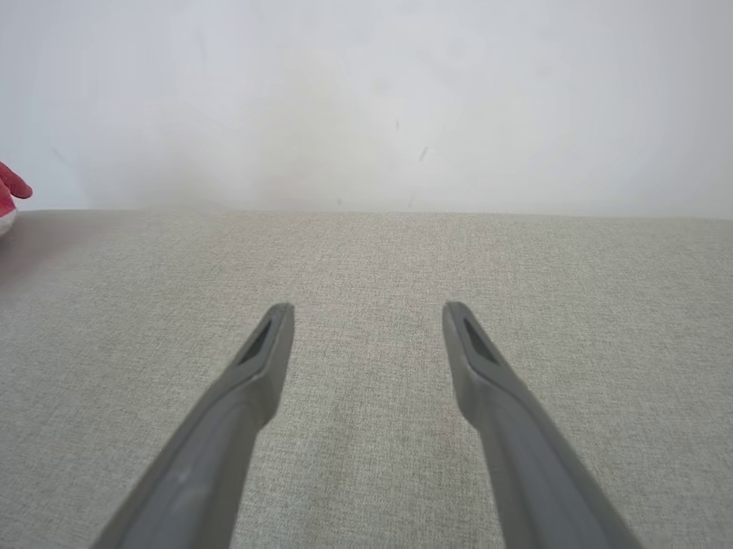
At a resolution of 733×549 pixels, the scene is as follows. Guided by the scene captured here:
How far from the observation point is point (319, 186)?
51.1cm

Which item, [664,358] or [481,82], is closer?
[664,358]

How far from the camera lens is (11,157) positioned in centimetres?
58.1

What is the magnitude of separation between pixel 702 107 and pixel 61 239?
65.6 centimetres

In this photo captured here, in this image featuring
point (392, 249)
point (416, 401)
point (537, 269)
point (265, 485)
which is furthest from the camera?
point (392, 249)

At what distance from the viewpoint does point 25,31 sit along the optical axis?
45.3cm

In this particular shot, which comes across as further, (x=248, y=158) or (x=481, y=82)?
(x=248, y=158)

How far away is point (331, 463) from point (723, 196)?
0.53 metres

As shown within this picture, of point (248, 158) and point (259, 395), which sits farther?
point (248, 158)

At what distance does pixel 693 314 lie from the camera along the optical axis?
0.704ft

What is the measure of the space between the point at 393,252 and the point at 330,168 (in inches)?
9.67

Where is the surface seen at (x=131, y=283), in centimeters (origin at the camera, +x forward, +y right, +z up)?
(28.0, -17.4, -0.7)

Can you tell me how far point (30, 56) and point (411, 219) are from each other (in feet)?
1.79

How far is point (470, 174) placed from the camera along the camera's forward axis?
1.507 feet

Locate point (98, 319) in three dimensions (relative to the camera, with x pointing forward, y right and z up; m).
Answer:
(0.251, -0.179, -0.030)

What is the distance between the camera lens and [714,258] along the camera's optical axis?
260 mm

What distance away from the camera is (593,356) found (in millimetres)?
196

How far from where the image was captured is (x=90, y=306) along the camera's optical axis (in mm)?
262

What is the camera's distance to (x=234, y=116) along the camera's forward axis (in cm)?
47.2

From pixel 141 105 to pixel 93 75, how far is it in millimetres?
68

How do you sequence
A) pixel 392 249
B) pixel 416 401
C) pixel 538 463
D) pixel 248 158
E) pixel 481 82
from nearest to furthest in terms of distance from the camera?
1. pixel 538 463
2. pixel 416 401
3. pixel 392 249
4. pixel 481 82
5. pixel 248 158

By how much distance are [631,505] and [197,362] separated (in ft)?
0.72

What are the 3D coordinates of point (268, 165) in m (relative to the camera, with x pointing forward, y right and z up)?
(0.505, -0.131, 0.147)
